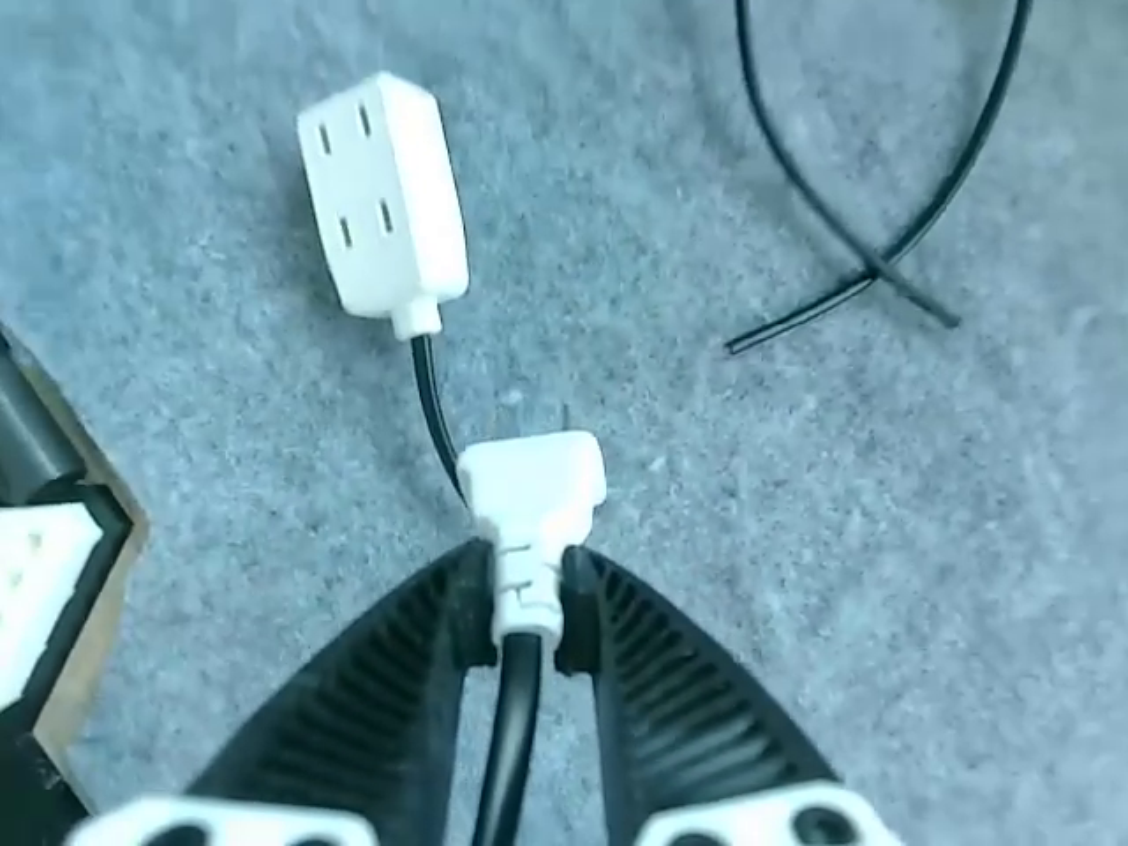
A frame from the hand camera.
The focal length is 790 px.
**Question:** Which is more close to camera, the socket block or the white plug? Return JSON.
**Answer:** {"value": "white plug"}

**Question:** Estimate the socket block's real width, not how big it looks in the image. In centimeters, please. Return JSON.
**Answer:** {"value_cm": 3.4}

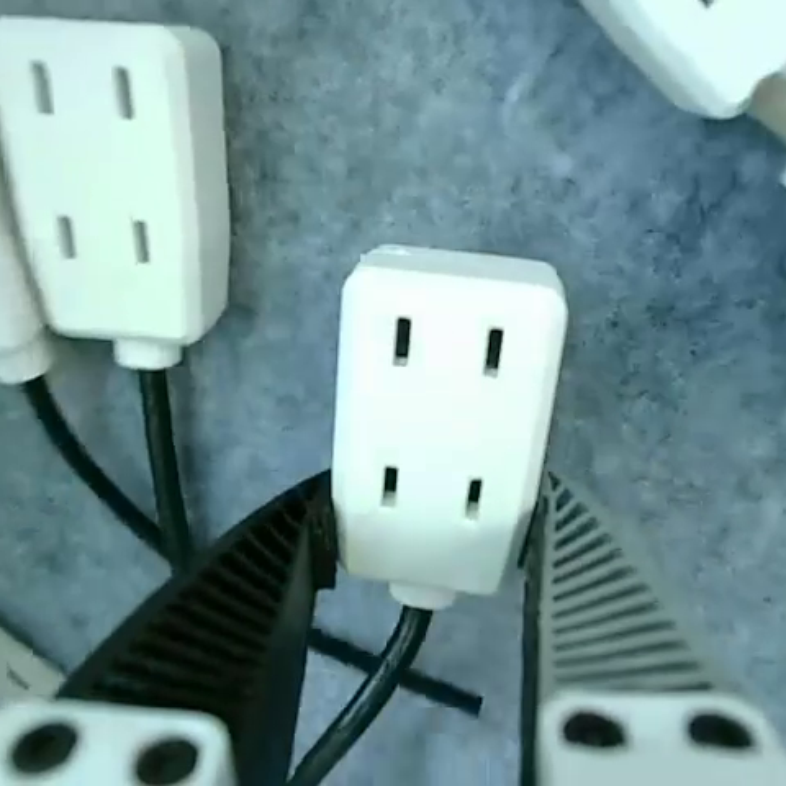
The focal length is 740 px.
**Question:** Estimate the single outlet block's real width, not how big it looks in the image. In centimeters, please. Return JSON.
**Answer:** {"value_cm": 3.2}

